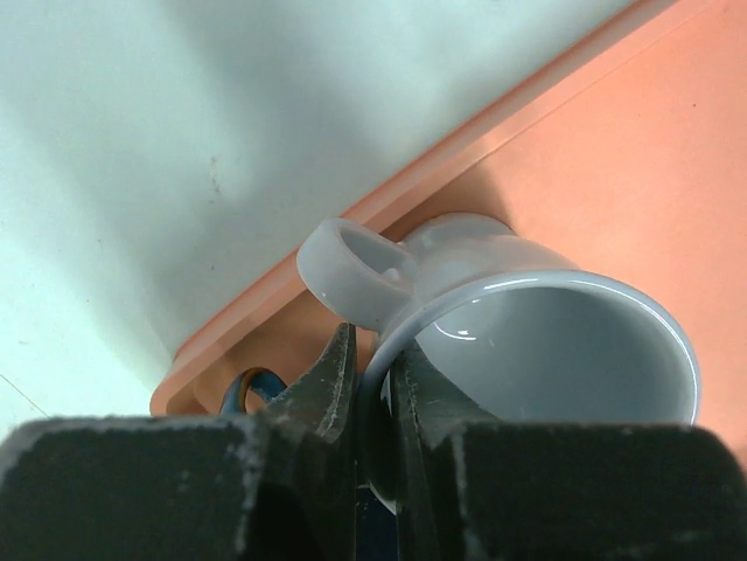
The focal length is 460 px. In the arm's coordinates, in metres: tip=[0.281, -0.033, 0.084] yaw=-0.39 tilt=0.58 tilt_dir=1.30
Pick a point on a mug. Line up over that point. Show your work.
Mug: pixel (549, 341)
Going straight down, the gripper lands at: (375, 334)
Error right in the image ~ 0.061 m
Error up in the image ~ -0.009 m
Image right, in the arm's axes = (cos(yaw), sin(yaw)) = (cos(-0.39), sin(-0.39)) = (0.925, -0.380)
Image up, in the arm's axes = (-sin(yaw), cos(yaw)) = (0.380, 0.925)
Move = error right * image right + error up * image up = 0.061 * (0.925, -0.380) + (-0.009) * (0.380, 0.925) = (0.053, -0.032) m
New position = tip + move = (0.281, -0.033) + (0.053, -0.032) = (0.334, -0.065) m
Length of the move = sqrt(0.053**2 + (-0.032)**2) = 0.062 m
Lined up already (within 0.02 m)? 0.062 >= 0.02, so no
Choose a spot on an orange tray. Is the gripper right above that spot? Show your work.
Orange tray: pixel (623, 139)
Going straight down, the gripper lands at: (375, 334)
Error right in the image ~ 0.095 m
Error up in the image ~ 0.060 m
Image right, in the arm's axes = (cos(yaw), sin(yaw)) = (cos(-0.39), sin(-0.39)) = (0.925, -0.380)
Image up, in the arm's axes = (-sin(yaw), cos(yaw)) = (0.380, 0.925)
Move = error right * image right + error up * image up = 0.095 * (0.925, -0.380) + 0.060 * (0.380, 0.925) = (0.111, 0.019) m
New position = tip + move = (0.281, -0.033) + (0.111, 0.019) = (0.392, -0.014) m
Length of the move = sqrt(0.111**2 + 0.019**2) = 0.113 m
Lined up (within 0.02 m)? 0.113 >= 0.02, so no
